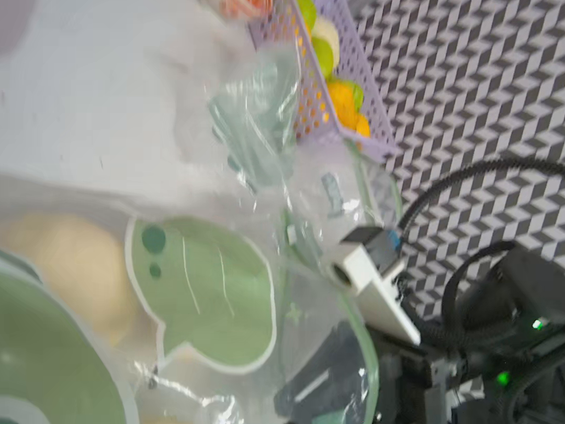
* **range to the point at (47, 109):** 23.3 centimetres
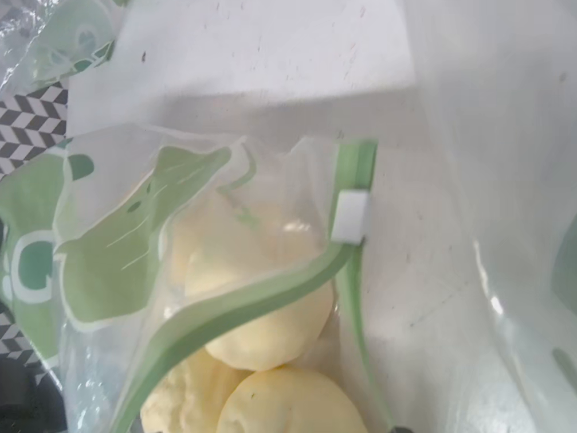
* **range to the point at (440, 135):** 16.4 centimetres
